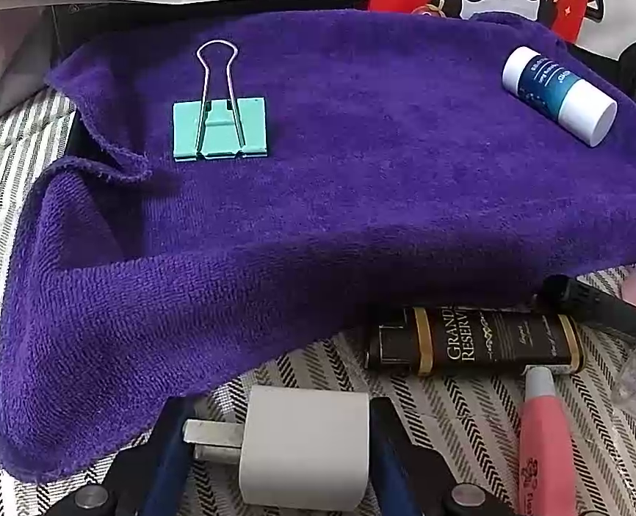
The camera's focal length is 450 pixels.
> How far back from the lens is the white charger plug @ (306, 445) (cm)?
about 9.2 centimeters
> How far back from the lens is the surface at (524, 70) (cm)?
about 25.3 centimeters
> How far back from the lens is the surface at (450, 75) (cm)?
about 28.0 centimeters
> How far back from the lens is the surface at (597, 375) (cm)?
about 13.6 centimeters
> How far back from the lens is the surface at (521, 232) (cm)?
about 12.9 centimeters
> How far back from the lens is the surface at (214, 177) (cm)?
about 18.2 centimeters
